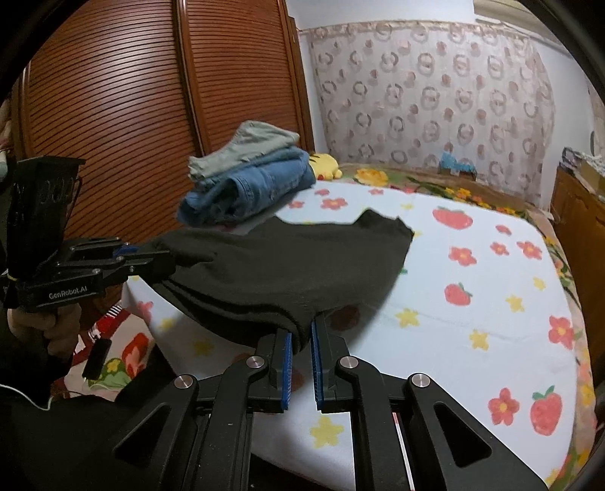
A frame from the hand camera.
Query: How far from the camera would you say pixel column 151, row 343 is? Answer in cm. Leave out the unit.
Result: 48.4
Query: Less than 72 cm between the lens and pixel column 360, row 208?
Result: Yes.
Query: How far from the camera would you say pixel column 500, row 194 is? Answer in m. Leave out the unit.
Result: 0.952
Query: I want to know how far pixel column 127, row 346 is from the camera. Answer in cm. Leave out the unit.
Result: 48.0
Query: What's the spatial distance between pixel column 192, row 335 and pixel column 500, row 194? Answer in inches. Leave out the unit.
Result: 59.1
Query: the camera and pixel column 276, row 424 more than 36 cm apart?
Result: No.
